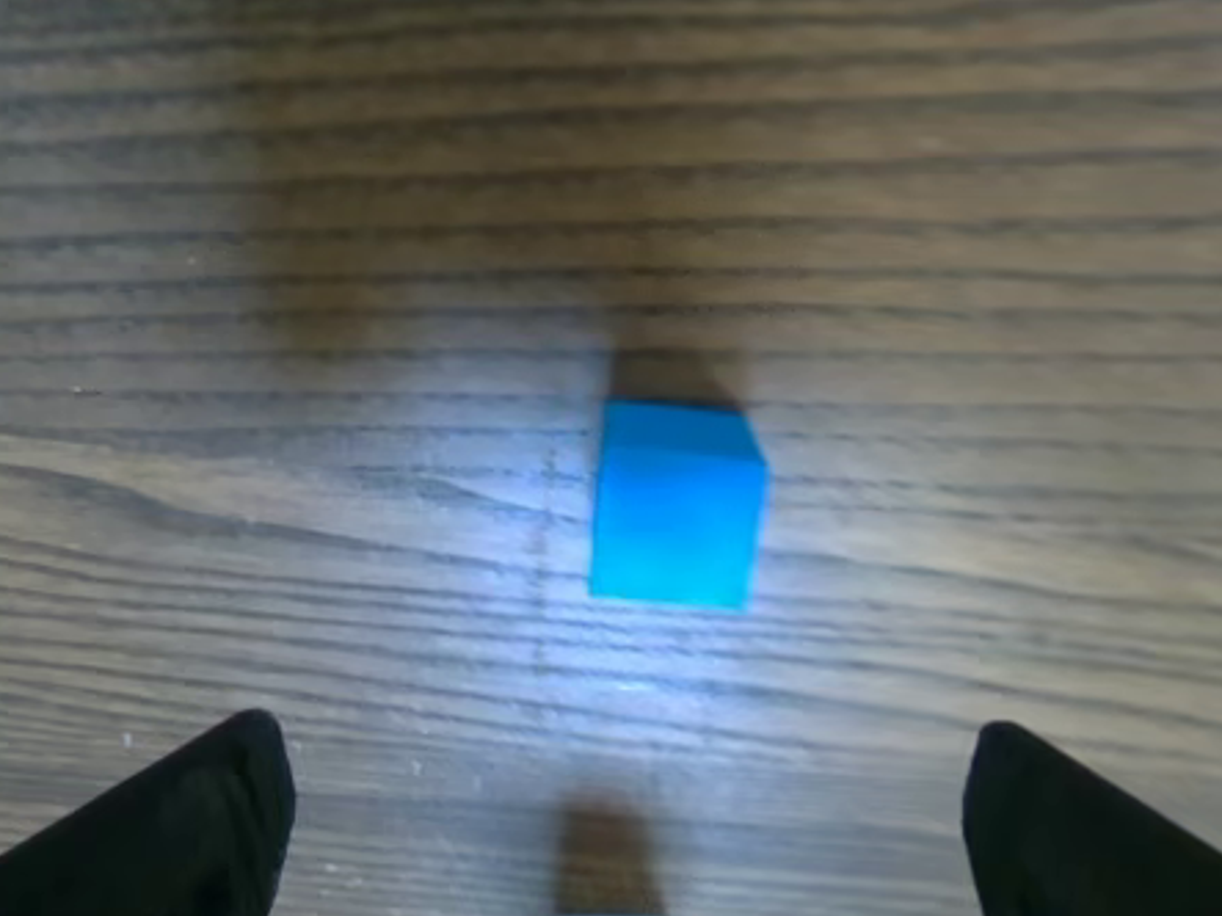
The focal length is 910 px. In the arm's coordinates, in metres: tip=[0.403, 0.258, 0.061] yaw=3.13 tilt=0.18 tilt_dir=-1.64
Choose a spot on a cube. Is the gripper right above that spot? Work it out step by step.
Cube: pixel (671, 500)
Spot straight below the gripper: (624, 588)
Offset right in the picture ≈ 0.007 m
Offset up in the picture ≈ 0.014 m
Picture right, in the arm's axes = (cos(yaw), sin(yaw)) = (cos(3.13), sin(3.13)) = (-1.000, 0.012)
Picture up, in the arm's axes = (-sin(yaw), cos(yaw)) = (-0.012, -1.000)
Move = offset right × picture right + offset up × picture up = 0.007 × (-1.000, 0.012) + 0.014 × (-0.012, -1.000) = (-0.007, -0.014) m
Goal = tip + move = (0.403, 0.258) + (-0.007, -0.014) = (0.396, 0.244) m
Length of the move = √((-0.007)² + (-0.014)²) = 0.016 m
Lined up (within 0.02 m)? 0.016 < 0.02, so yes
